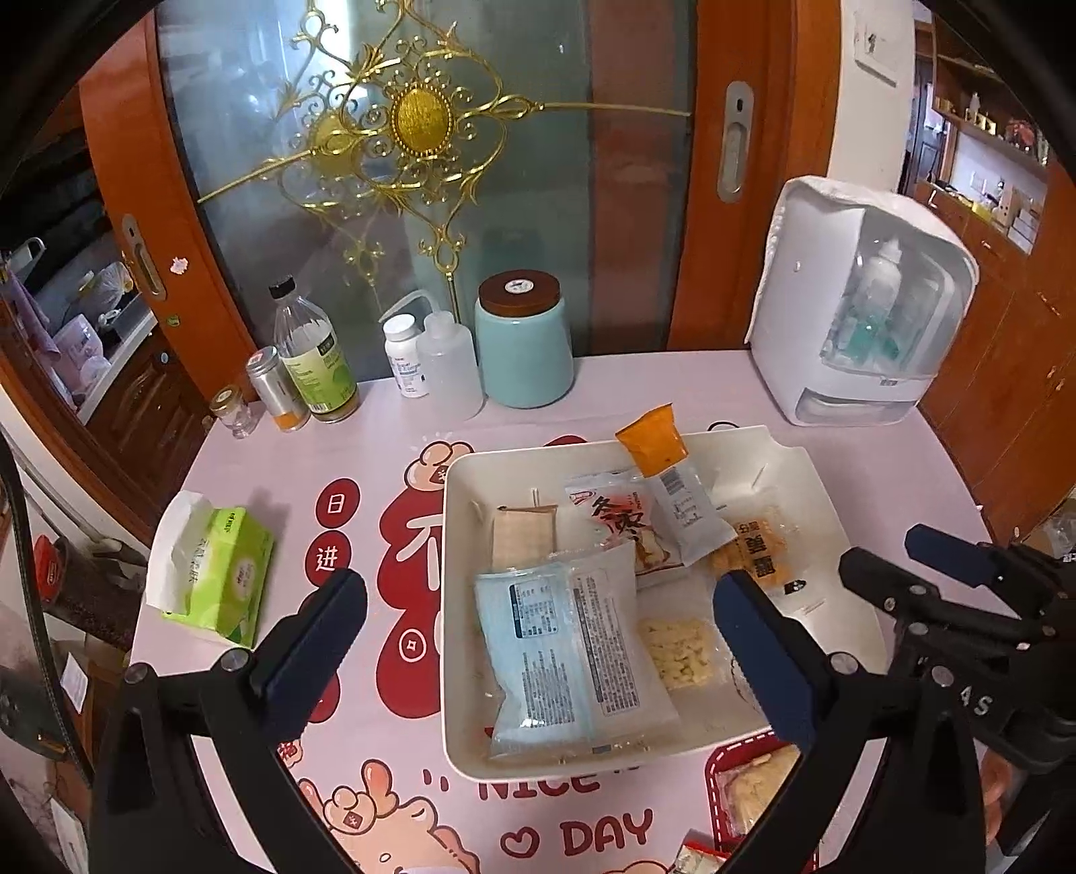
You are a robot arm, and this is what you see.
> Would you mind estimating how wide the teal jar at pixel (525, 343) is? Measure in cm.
10.0
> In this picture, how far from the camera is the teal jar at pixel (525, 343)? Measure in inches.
16.3
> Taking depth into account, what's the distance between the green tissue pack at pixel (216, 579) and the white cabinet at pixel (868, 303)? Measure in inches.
28.2
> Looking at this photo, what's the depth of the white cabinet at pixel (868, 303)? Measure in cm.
31.9
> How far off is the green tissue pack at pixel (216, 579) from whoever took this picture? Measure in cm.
28.5
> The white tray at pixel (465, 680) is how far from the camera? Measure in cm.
25.2
